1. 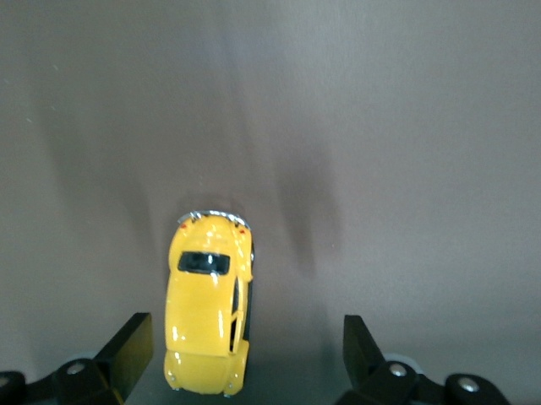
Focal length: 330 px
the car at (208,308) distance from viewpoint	16.4cm
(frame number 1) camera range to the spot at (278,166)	18.7cm
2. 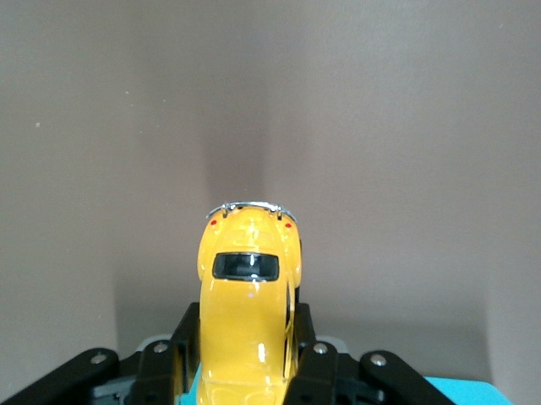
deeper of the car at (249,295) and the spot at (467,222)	the spot at (467,222)
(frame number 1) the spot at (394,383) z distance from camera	9.7cm
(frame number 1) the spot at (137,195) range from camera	19.3cm
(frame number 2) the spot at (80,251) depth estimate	31.4cm
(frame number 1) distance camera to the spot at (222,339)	16.5cm
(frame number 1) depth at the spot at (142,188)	19.2cm
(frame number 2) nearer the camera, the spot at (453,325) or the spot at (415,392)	the spot at (415,392)
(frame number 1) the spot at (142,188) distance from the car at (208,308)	8.1cm
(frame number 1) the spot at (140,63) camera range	18.4cm
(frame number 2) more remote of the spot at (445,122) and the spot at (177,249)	the spot at (177,249)
